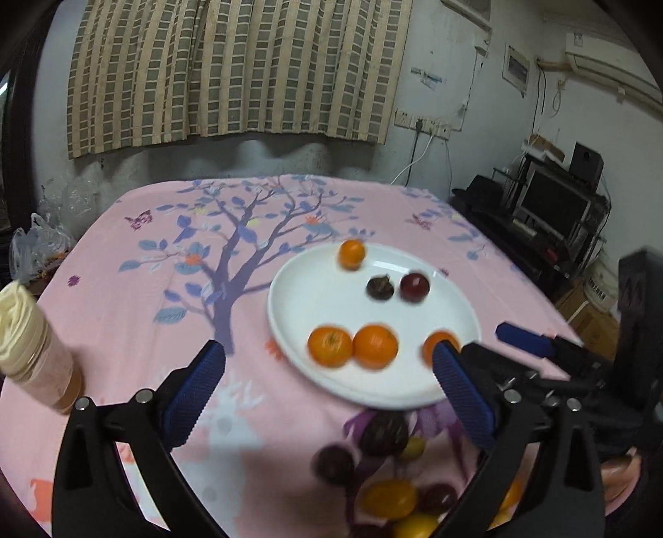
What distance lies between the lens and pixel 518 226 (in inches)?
37.26

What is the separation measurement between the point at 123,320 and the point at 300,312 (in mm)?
221

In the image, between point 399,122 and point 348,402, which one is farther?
point 399,122

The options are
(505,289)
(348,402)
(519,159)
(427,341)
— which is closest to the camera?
(348,402)

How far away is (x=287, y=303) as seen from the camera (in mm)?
285

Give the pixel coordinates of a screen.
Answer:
[551, 206]

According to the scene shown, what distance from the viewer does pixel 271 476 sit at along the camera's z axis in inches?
5.91

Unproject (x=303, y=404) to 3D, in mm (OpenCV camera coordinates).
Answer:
(-22, 119, 206)

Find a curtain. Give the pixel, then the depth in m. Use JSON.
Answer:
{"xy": [232, 70], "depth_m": 0.620}

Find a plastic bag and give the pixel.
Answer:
(37, 244)

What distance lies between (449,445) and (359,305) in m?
0.199

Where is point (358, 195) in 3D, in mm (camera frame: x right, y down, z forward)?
(76, -195, 623)

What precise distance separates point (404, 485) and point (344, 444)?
2.59 inches

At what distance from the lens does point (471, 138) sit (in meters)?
1.095

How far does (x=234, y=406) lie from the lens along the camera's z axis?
19.3 centimetres

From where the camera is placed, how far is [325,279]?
34.0 cm

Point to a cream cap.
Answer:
[29,339]

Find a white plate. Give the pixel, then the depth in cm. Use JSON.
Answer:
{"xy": [314, 298], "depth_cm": 31.1}

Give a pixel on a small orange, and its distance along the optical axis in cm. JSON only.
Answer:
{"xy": [352, 255], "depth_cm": 34.8}

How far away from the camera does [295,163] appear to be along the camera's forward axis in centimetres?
101.7

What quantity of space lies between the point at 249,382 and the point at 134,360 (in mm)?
129

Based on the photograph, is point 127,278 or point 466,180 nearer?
point 127,278

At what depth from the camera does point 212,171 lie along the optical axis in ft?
3.065
